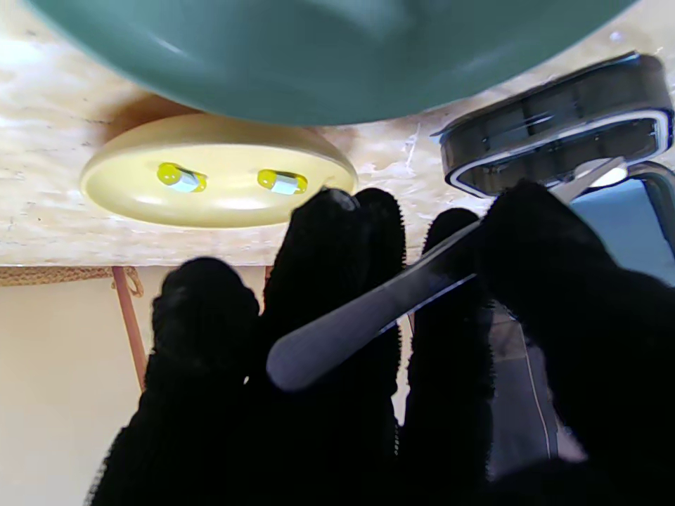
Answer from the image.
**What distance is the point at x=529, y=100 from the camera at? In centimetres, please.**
It's about 13 centimetres away.

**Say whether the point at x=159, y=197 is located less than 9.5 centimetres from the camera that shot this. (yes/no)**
no

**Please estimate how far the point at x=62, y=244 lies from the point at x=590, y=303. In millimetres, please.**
The distance is about 335 millimetres.

